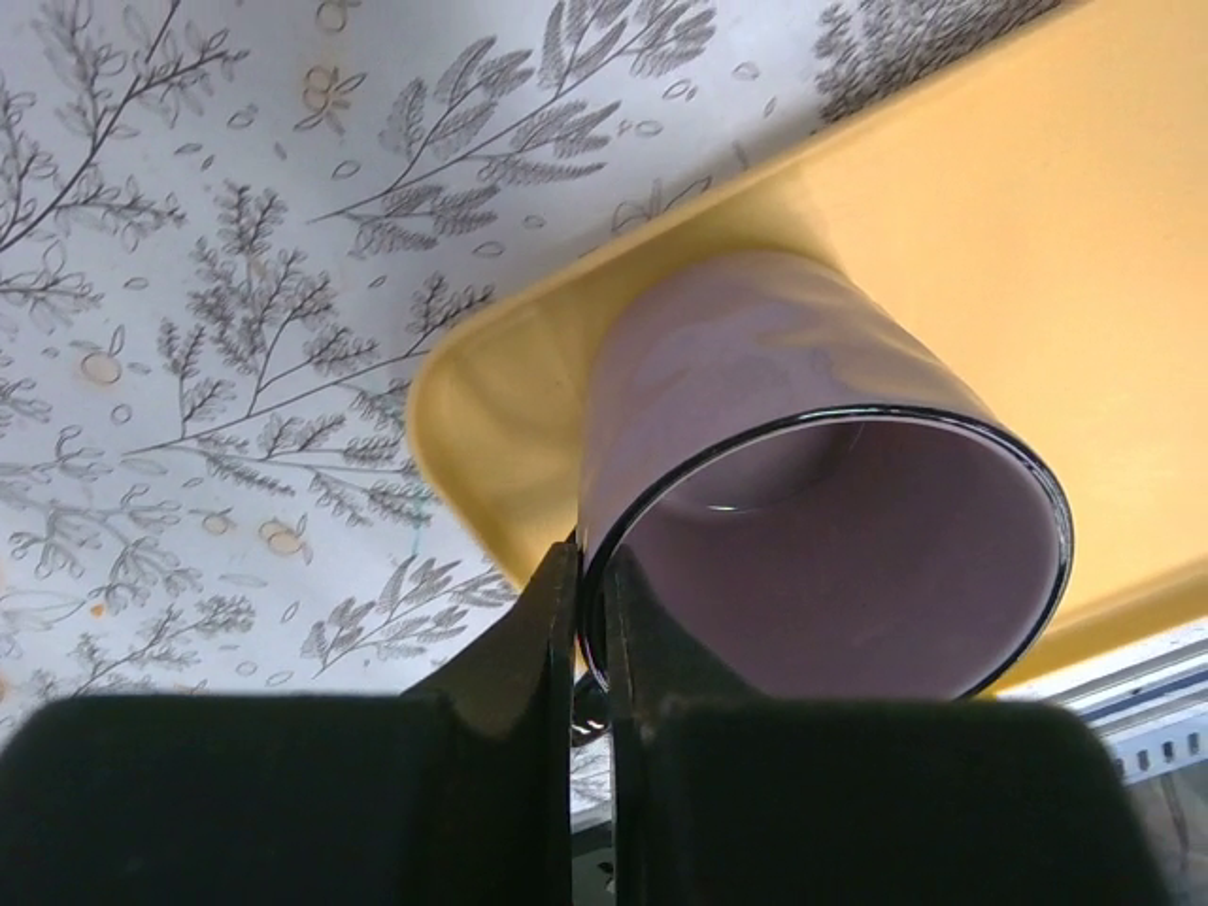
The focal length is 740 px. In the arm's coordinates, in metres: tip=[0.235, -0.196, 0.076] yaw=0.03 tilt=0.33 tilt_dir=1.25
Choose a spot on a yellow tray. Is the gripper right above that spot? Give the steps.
Yellow tray: at (1016, 206)
Spot straight below the gripper: (566, 405)
Offset right in the image ~ 0.115 m
Offset up in the image ~ 0.053 m
Image right, in the arm's axes = (cos(yaw), sin(yaw)) = (cos(0.03), sin(0.03)) = (1.000, 0.030)
Image up, in the arm's axes = (-sin(yaw), cos(yaw)) = (-0.030, 1.000)
Move = offset right * image right + offset up * image up = 0.115 * (1.000, 0.030) + 0.053 * (-0.030, 1.000) = (0.113, 0.056) m
Target = tip + move = (0.235, -0.196) + (0.113, 0.056) = (0.348, -0.140) m
Length of the move = sqrt(0.113**2 + 0.056**2) = 0.126 m
Lined up (within 0.02 m)? 0.126 >= 0.02, so no
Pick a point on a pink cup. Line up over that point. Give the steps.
Pink cup: at (827, 510)
Spot straight below the gripper: (566, 405)
Offset right in the image ~ 0.066 m
Offset up in the image ~ -0.017 m
Image right, in the arm's axes = (cos(yaw), sin(yaw)) = (cos(0.03), sin(0.03)) = (1.000, 0.030)
Image up, in the arm's axes = (-sin(yaw), cos(yaw)) = (-0.030, 1.000)
Move = offset right * image right + offset up * image up = 0.066 * (1.000, 0.030) + (-0.017) * (-0.030, 1.000) = (0.067, -0.015) m
Target = tip + move = (0.235, -0.196) + (0.067, -0.015) = (0.302, -0.211) m
Length of the move = sqrt(0.067**2 + (-0.015)**2) = 0.069 m
Already lined up (within 0.02 m)? 0.069 >= 0.02, so no
